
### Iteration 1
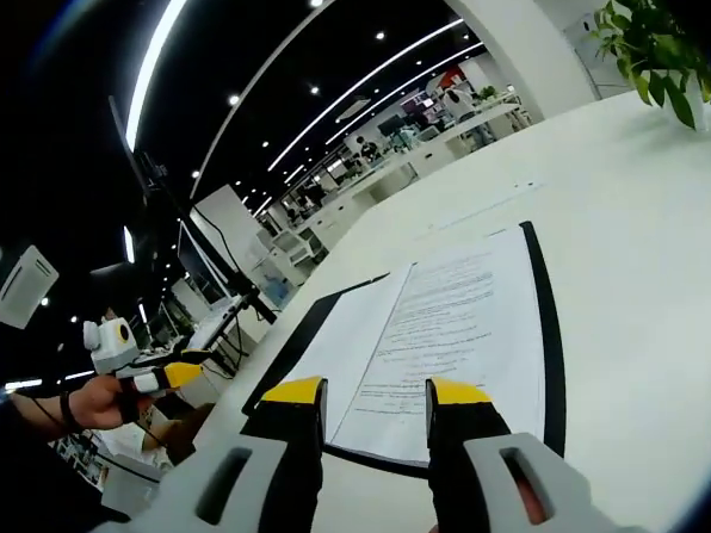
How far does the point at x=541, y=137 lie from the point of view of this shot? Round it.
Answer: Depth: 53 cm.
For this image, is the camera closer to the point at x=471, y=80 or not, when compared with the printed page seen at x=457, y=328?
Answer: No.
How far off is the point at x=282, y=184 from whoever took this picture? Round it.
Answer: 557 cm.

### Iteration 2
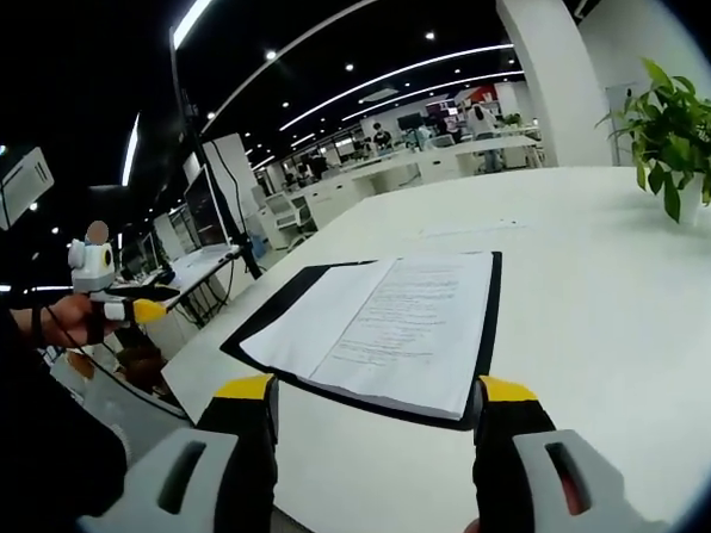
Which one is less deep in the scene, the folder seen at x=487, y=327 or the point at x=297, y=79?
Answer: It's the folder seen at x=487, y=327.
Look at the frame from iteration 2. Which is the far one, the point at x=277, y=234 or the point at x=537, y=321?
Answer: The point at x=277, y=234 is deeper.

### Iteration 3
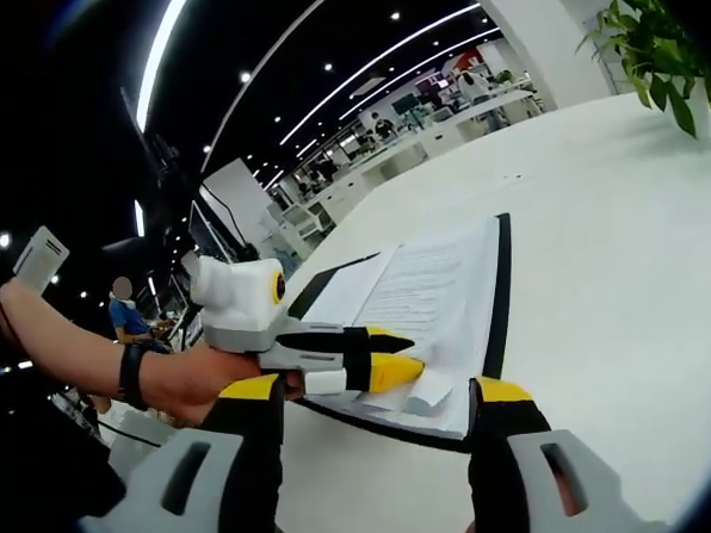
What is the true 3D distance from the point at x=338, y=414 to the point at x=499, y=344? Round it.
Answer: About 17 cm apart.
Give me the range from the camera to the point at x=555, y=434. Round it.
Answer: Maybe 7 cm.
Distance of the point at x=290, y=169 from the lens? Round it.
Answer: About 537 cm.

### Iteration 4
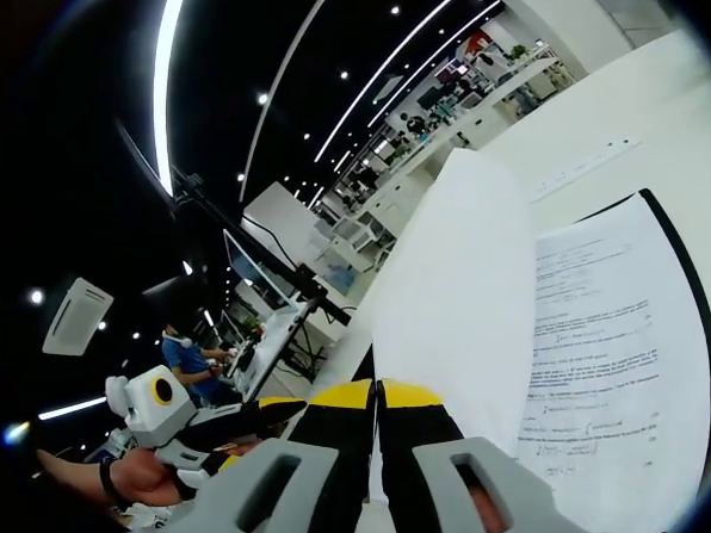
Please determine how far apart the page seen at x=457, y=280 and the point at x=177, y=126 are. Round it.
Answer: Estimated: 325 cm.

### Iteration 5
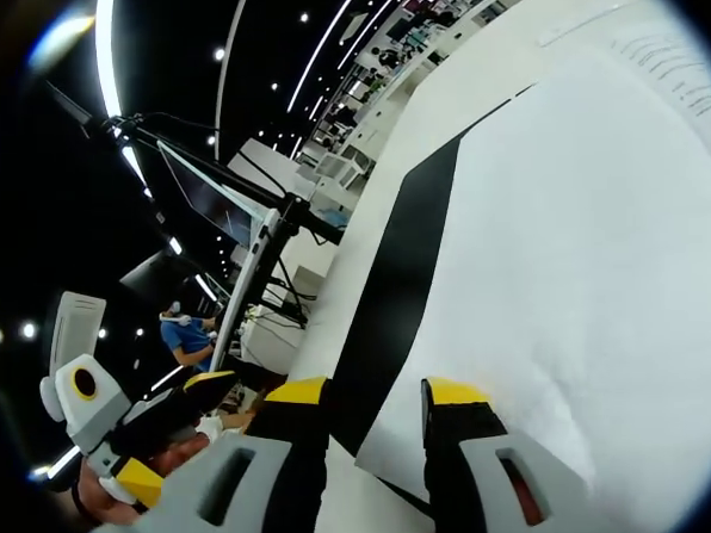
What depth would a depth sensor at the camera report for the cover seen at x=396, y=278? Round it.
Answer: Depth: 23 cm.
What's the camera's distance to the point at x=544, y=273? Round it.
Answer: I'd estimate 9 cm.
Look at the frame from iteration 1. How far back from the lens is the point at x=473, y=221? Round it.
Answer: It's about 41 cm away.
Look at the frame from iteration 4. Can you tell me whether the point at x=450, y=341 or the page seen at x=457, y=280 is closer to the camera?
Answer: The point at x=450, y=341 is closest.
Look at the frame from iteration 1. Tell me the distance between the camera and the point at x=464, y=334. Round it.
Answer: It's 22 cm away.
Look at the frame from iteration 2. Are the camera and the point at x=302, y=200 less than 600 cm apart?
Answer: Yes.
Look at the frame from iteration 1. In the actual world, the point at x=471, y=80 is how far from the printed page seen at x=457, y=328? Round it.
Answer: That's roughly 775 cm.
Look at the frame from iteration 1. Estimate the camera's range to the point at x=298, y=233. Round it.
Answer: Maybe 340 cm.
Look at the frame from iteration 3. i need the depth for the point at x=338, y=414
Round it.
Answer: 23 cm or so.
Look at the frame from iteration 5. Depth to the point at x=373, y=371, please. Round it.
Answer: Estimated at 19 cm.
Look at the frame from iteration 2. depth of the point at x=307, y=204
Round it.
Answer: I'd estimate 314 cm.
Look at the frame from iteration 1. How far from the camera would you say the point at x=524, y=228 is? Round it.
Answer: Approximately 29 cm.
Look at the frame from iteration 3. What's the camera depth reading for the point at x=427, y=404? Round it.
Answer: I'd estimate 16 cm.
